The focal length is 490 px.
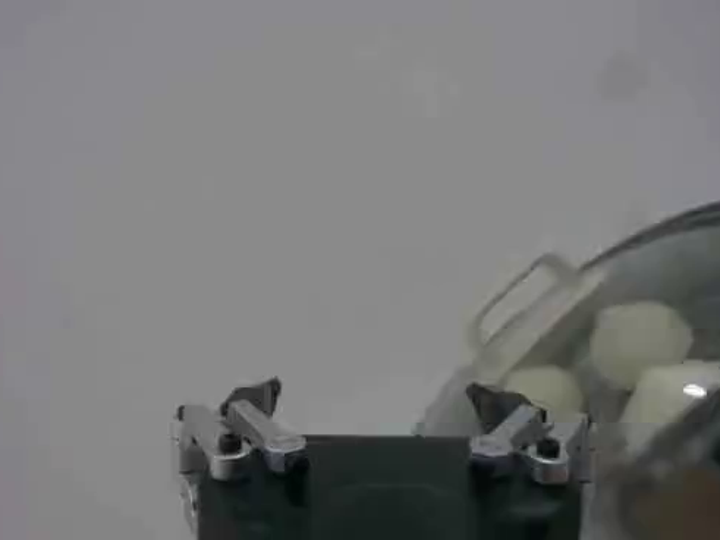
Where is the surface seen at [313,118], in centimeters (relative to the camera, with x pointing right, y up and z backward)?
(-5.7, 18.6, -59.4)

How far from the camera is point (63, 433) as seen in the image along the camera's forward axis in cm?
56.4

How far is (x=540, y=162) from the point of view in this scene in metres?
0.618

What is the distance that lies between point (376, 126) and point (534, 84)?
21.1cm

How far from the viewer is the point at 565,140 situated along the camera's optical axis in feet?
2.033

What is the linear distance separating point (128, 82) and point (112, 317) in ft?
0.920

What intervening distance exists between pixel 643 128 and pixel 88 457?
2.625 feet

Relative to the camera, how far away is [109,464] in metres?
0.567

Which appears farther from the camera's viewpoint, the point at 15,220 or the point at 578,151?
the point at 578,151

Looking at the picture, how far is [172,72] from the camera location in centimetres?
58.0

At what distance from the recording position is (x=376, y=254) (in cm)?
60.0

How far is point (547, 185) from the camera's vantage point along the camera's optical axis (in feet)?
2.029

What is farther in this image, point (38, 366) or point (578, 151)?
point (578, 151)

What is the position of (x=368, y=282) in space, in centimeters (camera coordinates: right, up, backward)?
(1.1, -1.5, -60.0)

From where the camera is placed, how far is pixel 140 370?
57.3cm

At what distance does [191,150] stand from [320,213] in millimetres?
171

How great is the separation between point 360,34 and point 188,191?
0.287 meters

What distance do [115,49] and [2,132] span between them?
0.164 m

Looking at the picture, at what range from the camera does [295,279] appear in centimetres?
59.1

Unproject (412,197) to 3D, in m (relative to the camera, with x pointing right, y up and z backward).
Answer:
(0.065, 0.090, -0.604)
